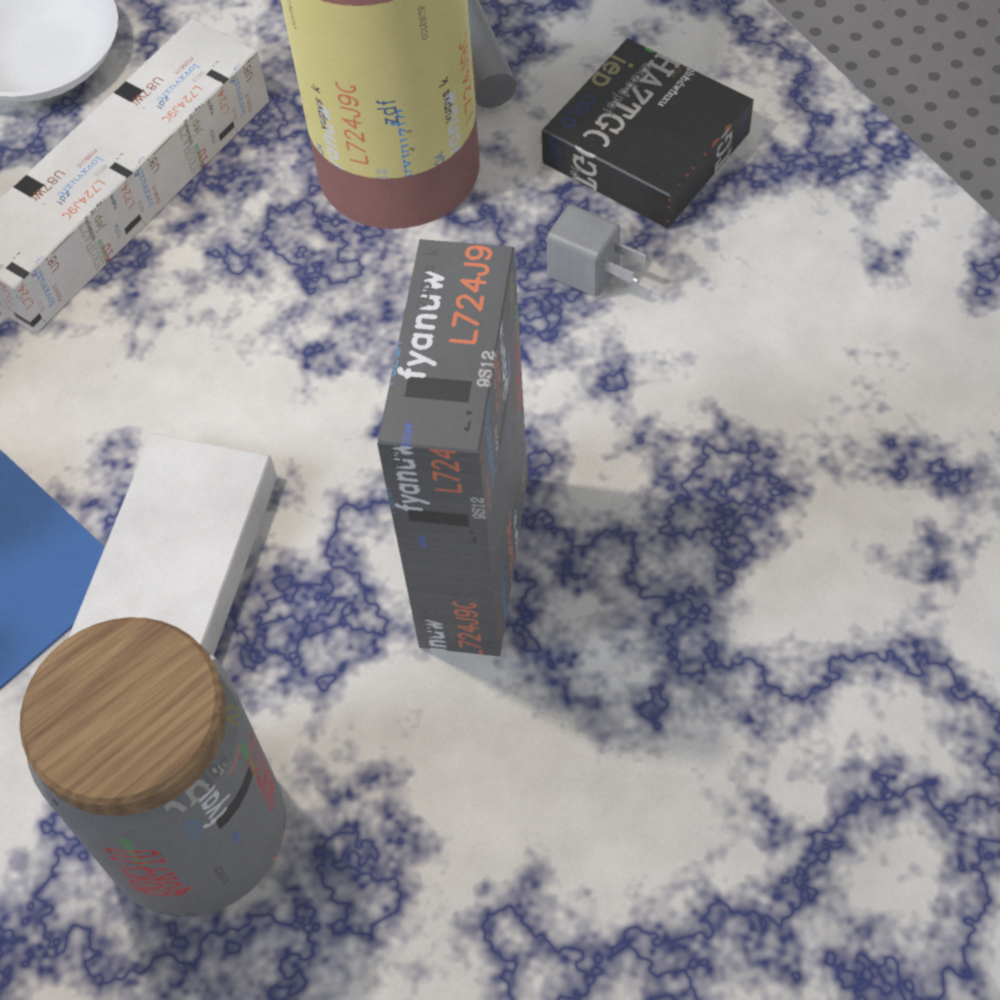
Let me know the depth of the plug at 588,251. -> 81.0 centimeters
is the spot at 220,440 nearer to camera compared to the box at 457,444
True or false? -> false
how far away is the spot at 411,48 from the camera in this shot -> 76.0 centimeters
When you look at this photo, can you tell me which of the two, the spot at 830,68 or the spot at 680,982, is positioned farther away from the camera that took it? -> the spot at 830,68
